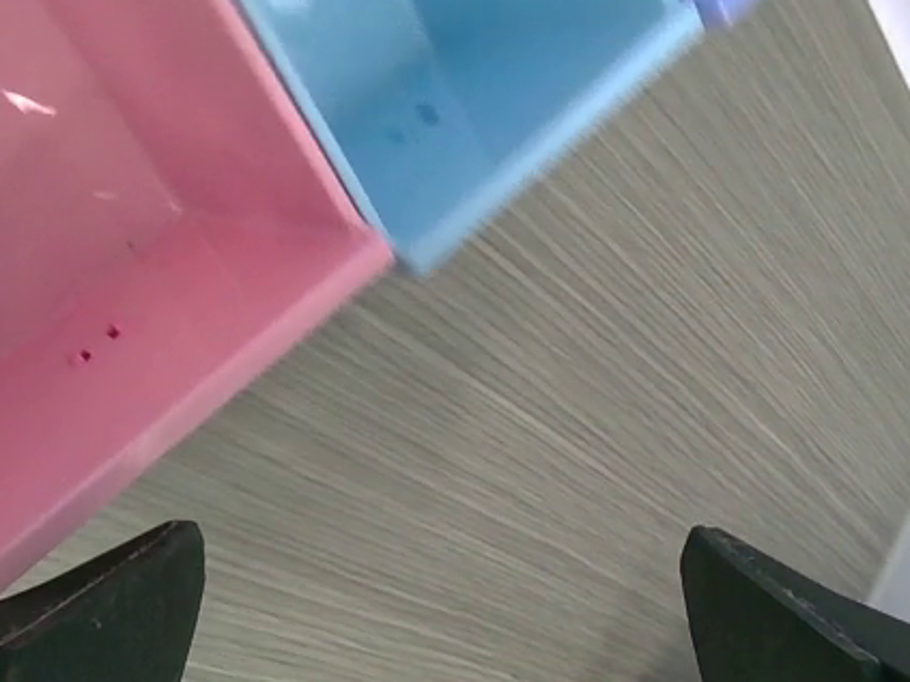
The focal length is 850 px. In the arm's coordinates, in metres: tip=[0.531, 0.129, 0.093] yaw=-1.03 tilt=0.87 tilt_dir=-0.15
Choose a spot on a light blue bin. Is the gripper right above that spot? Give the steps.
Light blue bin: at (450, 54)
Spot straight below the gripper: (265, 456)
Gap right in the image ~ 0.044 m
Gap up in the image ~ 0.093 m
Image right, in the arm's axes = (cos(yaw), sin(yaw)) = (cos(-1.03), sin(-1.03)) = (0.515, -0.857)
Image up, in the arm's axes = (-sin(yaw), cos(yaw)) = (0.857, 0.515)
Move = gap right * image right + gap up * image up = 0.044 * (0.515, -0.857) + 0.093 * (0.857, 0.515) = (0.102, 0.010) m
Goal = tip + move = (0.531, 0.129) + (0.102, 0.010) = (0.633, 0.139) m
Distance to move = sqrt(0.102**2 + 0.010**2) = 0.102 m
Lined up (within 0.02 m)? 0.102 >= 0.02, so no
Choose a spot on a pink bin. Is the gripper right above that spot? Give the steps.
Pink bin: at (52, 209)
Spot straight below the gripper: (265, 456)
Gap right in the image ~ -0.043 m
Gap up in the image ~ 0.057 m
Image right, in the arm's axes = (cos(yaw), sin(yaw)) = (cos(-1.03), sin(-1.03)) = (0.515, -0.857)
Image up, in the arm's axes = (-sin(yaw), cos(yaw)) = (0.857, 0.515)
Move = gap right * image right + gap up * image up = -0.043 * (0.515, -0.857) + 0.057 * (0.857, 0.515) = (0.027, 0.066) m
Goal = tip + move = (0.531, 0.129) + (0.027, 0.066) = (0.558, 0.195) m
Distance to move = sqrt(0.027**2 + 0.066**2) = 0.071 m
Lined up (within 0.02 m)? 0.071 >= 0.02, so no
